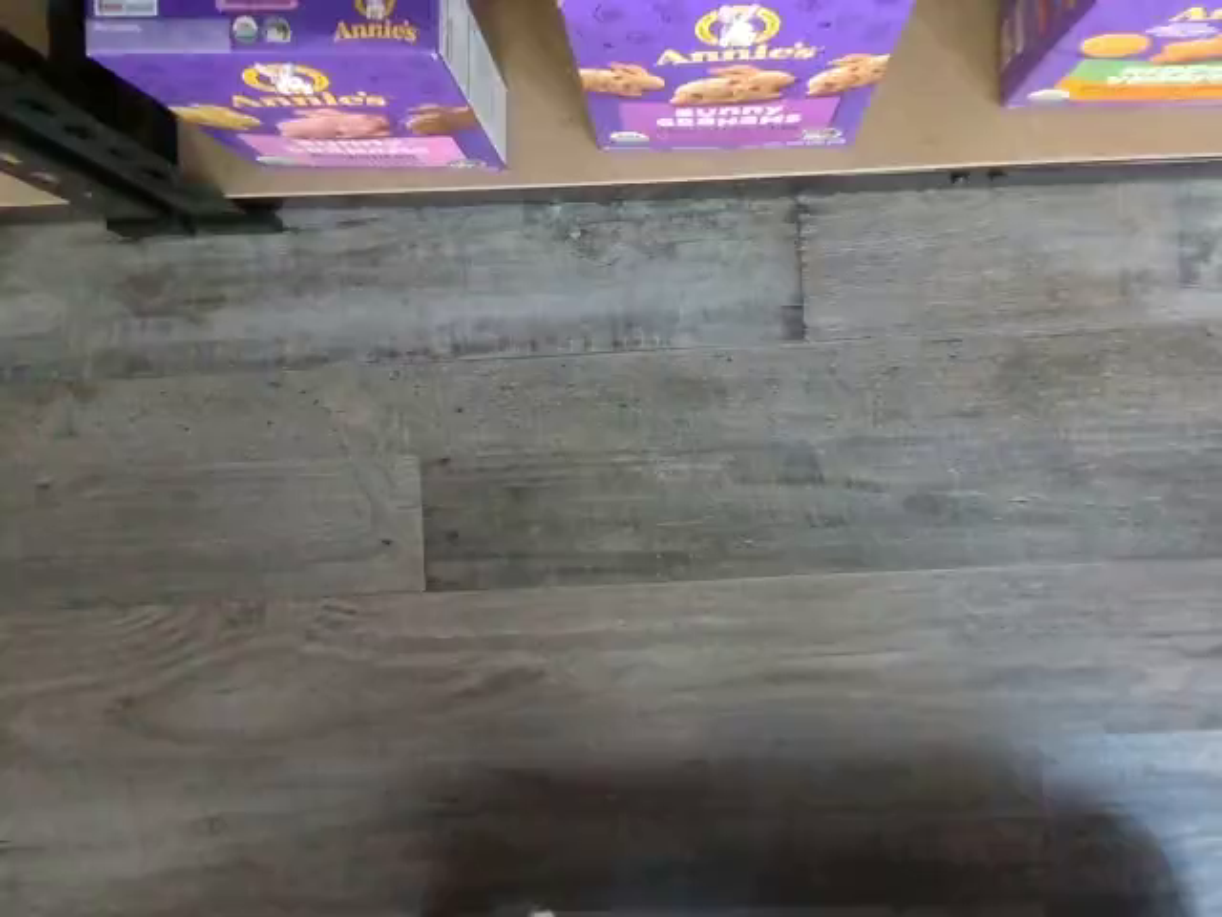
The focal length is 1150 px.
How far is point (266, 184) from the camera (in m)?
0.65
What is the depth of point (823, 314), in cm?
70.1
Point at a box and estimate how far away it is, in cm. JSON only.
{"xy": [289, 86], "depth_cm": 48.1}
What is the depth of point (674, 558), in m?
0.70
